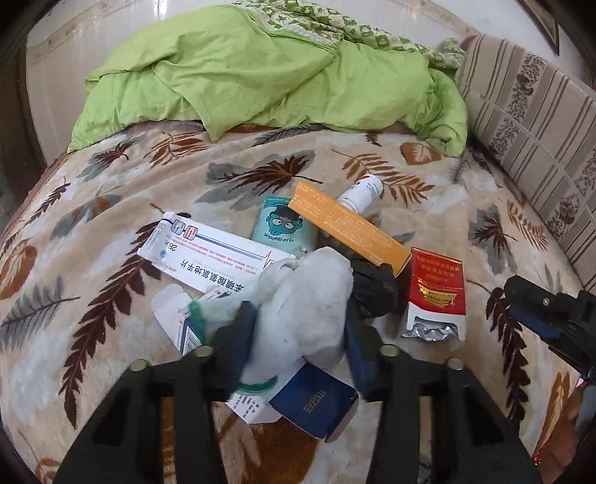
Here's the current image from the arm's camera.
- camera to the white sock at (302,309) distance pls
- 0.09 metres.
- What's the depth of the point at (261,416) in this frame?
- 0.10 metres.
- Let me know the depth of the point at (331,387).
- 0.10 metres.
- Determine whether the point at (273,352) is positioned farther from the camera than the point at (474,239).
- No.
- Seen from the camera, which is farther off, the point at (151,413) or the point at (342,309)?
- The point at (342,309).
- distance camera the point at (278,365)
- 0.09 metres.
- Now find how far the point at (474,239) is from the white sock at (302,309).
- 0.28 metres.
